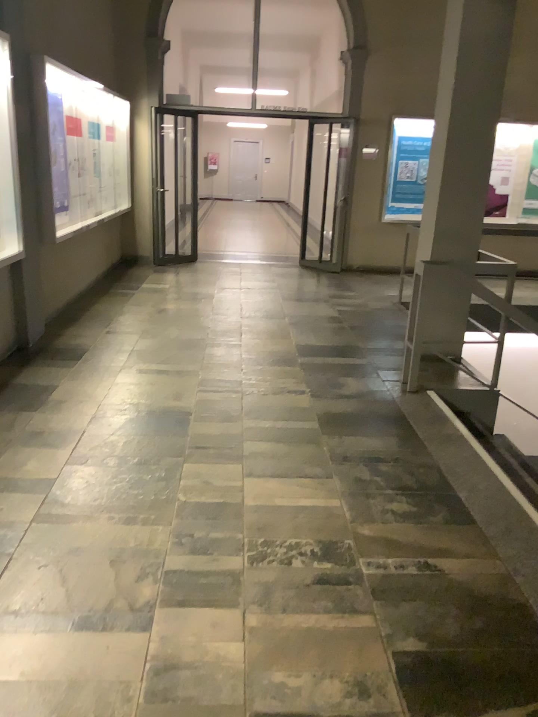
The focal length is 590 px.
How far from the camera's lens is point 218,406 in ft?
12.4

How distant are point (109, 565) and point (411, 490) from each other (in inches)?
58.1

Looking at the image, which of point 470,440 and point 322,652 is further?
point 470,440

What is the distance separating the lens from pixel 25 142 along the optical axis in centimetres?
428

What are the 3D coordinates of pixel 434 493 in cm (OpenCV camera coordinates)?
(81, 70, 290)

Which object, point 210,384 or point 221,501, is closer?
point 221,501

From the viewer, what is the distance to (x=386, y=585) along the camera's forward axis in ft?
7.30

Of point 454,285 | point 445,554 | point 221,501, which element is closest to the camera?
point 445,554

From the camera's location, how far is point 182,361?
15.0ft

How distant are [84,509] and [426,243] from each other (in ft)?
10.8

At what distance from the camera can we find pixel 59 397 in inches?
149

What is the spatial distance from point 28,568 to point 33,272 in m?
2.90

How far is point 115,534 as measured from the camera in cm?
244

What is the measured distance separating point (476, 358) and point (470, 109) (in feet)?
6.25

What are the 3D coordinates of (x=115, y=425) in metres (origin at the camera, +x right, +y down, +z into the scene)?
(-0.89, 0.43, 3.44)

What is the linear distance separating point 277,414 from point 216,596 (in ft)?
5.50

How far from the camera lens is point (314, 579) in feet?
7.34

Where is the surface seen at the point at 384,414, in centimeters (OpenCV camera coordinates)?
(74, 41, 381)

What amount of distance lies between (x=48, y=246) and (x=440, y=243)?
318 centimetres

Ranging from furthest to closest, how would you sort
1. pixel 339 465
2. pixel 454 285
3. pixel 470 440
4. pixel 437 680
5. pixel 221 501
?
pixel 454 285 → pixel 470 440 → pixel 339 465 → pixel 221 501 → pixel 437 680

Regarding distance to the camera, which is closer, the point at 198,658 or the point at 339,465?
the point at 198,658

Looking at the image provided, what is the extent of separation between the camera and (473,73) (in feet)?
14.3

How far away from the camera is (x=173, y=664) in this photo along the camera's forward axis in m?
1.82
